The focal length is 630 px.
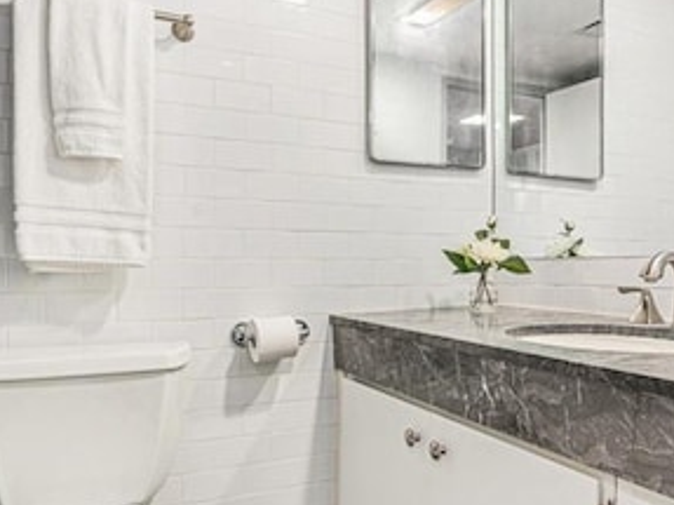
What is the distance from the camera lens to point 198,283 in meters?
1.71

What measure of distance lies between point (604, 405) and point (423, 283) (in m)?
1.13

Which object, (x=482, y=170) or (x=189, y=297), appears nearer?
(x=189, y=297)

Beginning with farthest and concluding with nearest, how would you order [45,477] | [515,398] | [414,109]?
[414,109], [45,477], [515,398]

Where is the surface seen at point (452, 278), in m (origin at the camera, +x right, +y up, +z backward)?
(0.38, -0.09, -2.06)

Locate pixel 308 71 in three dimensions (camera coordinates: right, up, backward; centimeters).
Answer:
(-8, 53, -187)

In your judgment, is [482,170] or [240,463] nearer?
[240,463]

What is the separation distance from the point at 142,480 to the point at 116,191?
0.68m

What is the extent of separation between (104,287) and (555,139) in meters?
1.43

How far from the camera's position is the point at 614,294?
5.62 ft

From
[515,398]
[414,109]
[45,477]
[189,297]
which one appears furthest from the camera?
[414,109]

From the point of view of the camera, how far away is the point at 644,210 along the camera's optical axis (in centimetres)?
171

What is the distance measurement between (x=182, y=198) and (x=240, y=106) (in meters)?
0.31

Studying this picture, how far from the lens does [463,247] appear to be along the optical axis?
1923 mm

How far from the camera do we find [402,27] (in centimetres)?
200

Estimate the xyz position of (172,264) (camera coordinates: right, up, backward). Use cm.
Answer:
(-43, -3, -168)

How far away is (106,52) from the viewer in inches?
59.8

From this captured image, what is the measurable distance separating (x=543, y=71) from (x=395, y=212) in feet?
2.24

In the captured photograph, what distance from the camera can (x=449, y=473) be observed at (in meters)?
1.27

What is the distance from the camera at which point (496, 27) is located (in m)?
2.17

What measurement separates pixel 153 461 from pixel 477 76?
1574 millimetres

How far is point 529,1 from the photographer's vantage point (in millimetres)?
2092

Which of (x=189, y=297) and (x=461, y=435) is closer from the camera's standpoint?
(x=461, y=435)
